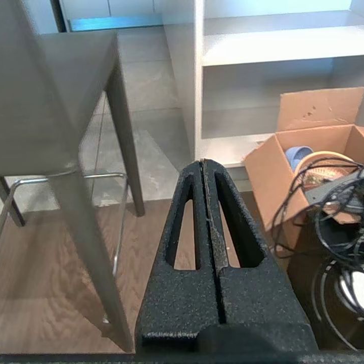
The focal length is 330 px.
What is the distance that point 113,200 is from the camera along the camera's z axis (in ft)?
3.521

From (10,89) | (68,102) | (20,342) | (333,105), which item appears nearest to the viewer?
(10,89)

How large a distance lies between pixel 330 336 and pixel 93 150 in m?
1.014

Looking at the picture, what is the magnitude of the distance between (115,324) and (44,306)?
0.288 metres

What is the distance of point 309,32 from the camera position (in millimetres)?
909

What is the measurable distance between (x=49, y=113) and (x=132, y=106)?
123.0 centimetres

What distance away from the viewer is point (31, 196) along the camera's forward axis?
110.1 centimetres

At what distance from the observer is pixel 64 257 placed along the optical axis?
35.99 inches

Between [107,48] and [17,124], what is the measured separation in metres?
0.305

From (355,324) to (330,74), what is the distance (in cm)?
95.4

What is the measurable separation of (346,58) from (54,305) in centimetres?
117.4

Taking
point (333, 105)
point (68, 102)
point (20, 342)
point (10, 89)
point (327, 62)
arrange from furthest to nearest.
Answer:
point (327, 62)
point (333, 105)
point (20, 342)
point (68, 102)
point (10, 89)

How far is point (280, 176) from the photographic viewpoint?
33.08 inches

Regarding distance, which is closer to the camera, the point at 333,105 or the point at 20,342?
the point at 20,342

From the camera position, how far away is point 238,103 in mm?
1263

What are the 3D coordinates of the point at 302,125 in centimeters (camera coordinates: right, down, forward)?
(35.0, -16.3, 94.5)

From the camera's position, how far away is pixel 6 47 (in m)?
0.288

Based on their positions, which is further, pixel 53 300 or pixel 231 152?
pixel 231 152

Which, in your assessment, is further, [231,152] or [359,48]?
[231,152]

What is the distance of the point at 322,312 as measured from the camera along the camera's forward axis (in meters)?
0.580

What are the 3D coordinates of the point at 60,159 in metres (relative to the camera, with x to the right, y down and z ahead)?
(-0.142, -0.026, 0.376)

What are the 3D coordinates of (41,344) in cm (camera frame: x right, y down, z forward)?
(-32.8, 37.9, 74.3)

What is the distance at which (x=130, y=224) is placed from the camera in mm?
998
